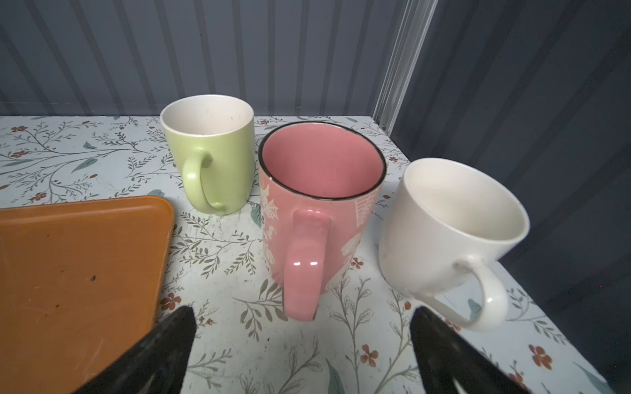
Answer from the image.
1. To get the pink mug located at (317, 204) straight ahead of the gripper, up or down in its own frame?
To aim directly at the pink mug located at (317, 204), the end effector must shift, in its own frame, up.
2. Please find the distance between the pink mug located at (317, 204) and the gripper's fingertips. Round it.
The gap between the jaw tips and the pink mug located at (317, 204) is about 5 centimetres.
